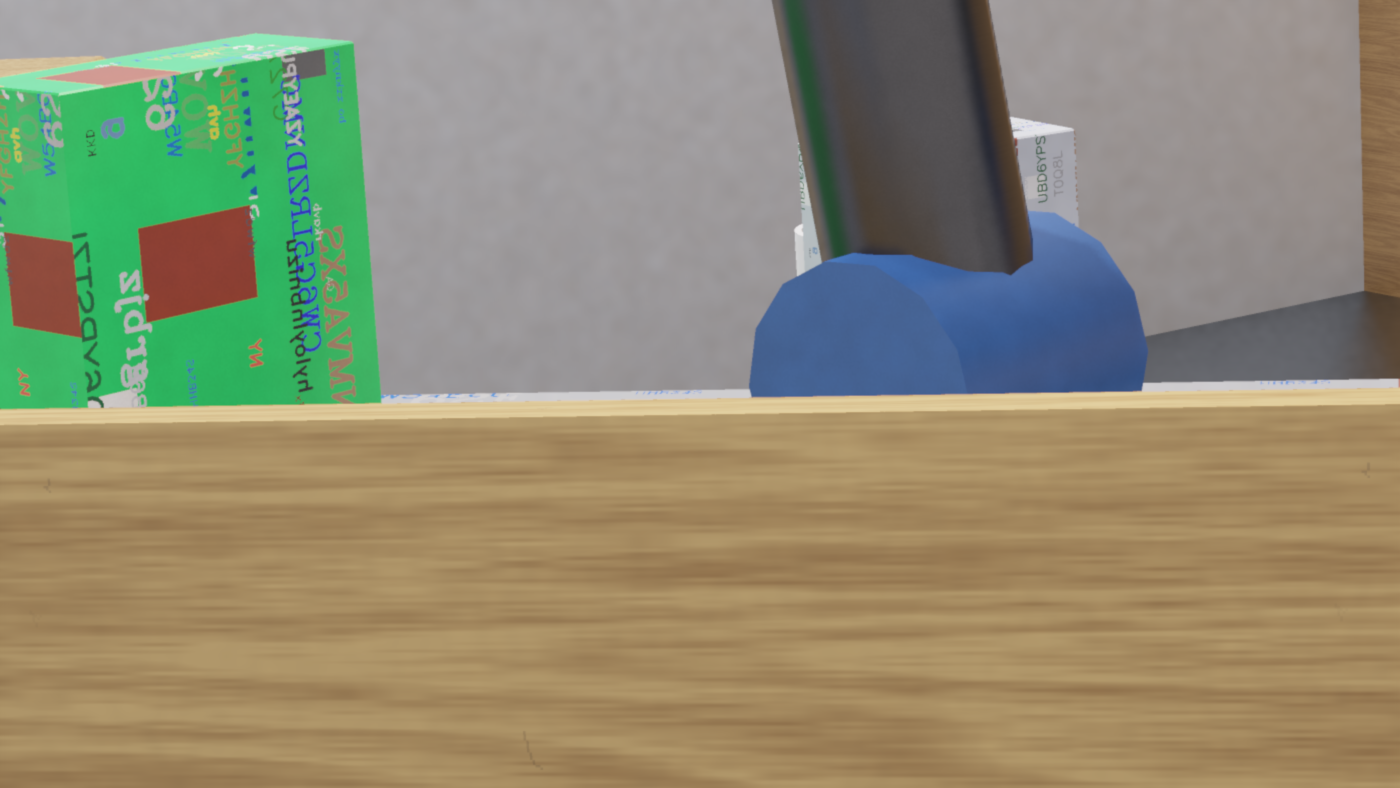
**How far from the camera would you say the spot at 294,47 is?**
1.56 m.

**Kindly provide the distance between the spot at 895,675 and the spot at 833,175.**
0.37 m.

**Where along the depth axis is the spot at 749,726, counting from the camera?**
1.12 m.

